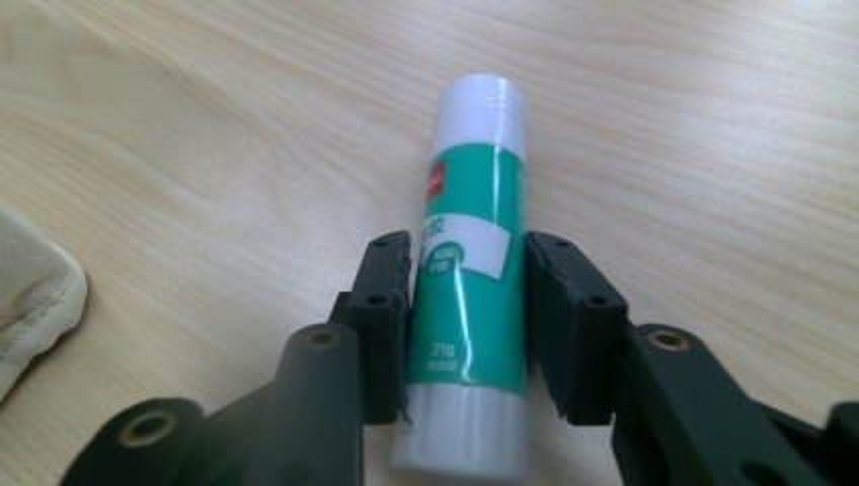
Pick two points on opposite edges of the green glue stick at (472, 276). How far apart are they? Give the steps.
Real size ≈ 2.2 cm
Edges: (418, 269), (523, 283)
Size in pixels = √((523 - 418)² + (283 - 269)²) = 106 px
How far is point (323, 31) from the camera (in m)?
0.173
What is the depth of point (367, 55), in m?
0.165
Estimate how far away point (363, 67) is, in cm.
16.1
